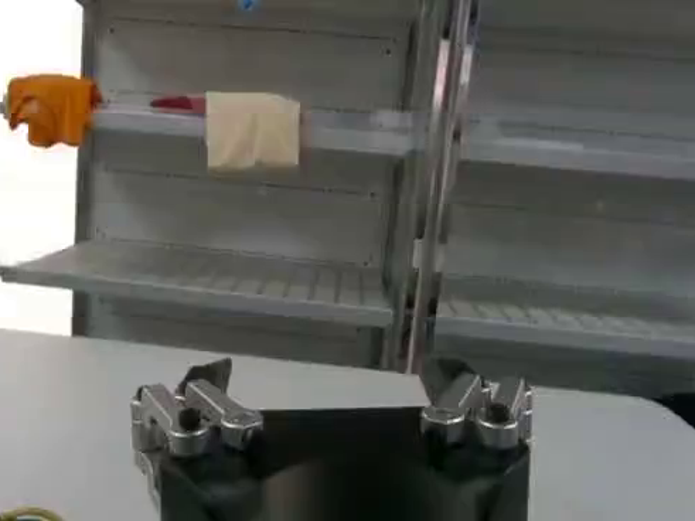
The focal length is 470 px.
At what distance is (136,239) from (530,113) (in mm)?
1167

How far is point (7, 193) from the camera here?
5.283ft

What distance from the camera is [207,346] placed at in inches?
54.87

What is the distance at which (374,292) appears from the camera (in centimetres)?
115.2

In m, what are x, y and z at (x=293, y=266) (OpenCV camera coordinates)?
(-0.150, 0.018, 1.292)

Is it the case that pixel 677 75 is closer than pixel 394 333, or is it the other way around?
pixel 394 333

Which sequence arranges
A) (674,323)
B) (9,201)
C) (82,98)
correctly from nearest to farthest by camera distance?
(82,98), (674,323), (9,201)

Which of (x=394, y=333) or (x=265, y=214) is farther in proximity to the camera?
(x=265, y=214)

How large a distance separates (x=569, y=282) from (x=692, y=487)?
1.026 meters

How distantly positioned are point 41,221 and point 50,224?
0.112ft

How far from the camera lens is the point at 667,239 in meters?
1.336

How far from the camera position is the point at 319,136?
96.3 cm

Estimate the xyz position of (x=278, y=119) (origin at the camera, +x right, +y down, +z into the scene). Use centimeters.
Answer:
(-14.1, -28.2, 94.0)

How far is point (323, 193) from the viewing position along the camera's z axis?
4.377ft

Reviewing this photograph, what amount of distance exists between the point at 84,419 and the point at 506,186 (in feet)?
3.903

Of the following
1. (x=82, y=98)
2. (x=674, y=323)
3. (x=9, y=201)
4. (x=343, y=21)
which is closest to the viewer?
(x=82, y=98)

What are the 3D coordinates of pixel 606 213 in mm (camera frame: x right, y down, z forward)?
(706, -129, 1325)

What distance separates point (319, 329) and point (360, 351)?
13.8cm

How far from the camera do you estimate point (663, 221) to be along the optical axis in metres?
1.327

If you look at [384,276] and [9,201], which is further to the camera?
[9,201]

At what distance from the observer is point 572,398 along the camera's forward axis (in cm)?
54.5

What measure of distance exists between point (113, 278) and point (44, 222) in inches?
33.60

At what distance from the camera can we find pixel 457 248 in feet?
4.419
